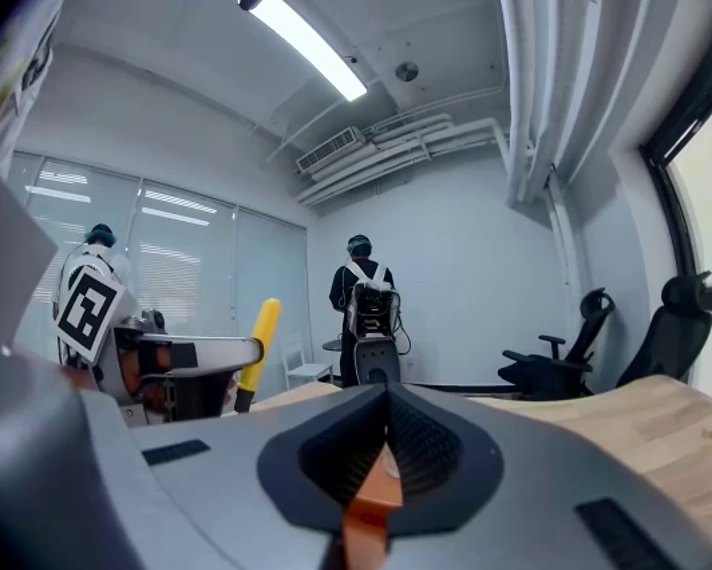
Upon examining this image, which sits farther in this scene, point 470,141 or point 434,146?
point 434,146

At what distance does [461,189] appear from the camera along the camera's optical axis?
1.937 metres

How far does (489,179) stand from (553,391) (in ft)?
6.781

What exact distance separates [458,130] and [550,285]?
1.761 meters

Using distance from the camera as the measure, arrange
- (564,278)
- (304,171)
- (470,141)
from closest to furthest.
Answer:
1. (564,278)
2. (470,141)
3. (304,171)

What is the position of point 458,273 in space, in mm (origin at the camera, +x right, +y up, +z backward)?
(1056, 120, -1921)

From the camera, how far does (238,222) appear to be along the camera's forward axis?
2.207m

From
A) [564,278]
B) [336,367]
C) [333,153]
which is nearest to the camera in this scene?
[564,278]

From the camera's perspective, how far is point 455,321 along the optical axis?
75.03 inches

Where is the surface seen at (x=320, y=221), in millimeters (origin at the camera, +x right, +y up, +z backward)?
(-573, 1001, -3141)

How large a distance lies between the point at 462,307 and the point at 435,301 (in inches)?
11.49

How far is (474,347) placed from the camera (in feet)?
5.820

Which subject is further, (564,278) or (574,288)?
(564,278)

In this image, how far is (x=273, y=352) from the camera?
236.2 centimetres

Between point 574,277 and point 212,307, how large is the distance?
3199mm

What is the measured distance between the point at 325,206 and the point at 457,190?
1.987 meters

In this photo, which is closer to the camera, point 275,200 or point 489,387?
point 489,387

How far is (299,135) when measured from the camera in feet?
7.483

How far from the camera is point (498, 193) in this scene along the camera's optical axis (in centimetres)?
169.3

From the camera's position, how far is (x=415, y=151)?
1947mm

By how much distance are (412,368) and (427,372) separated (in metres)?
0.178

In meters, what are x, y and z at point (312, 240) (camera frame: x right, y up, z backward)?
(-0.668, 0.678, -3.049)

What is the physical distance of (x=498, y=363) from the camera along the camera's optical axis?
161.6cm
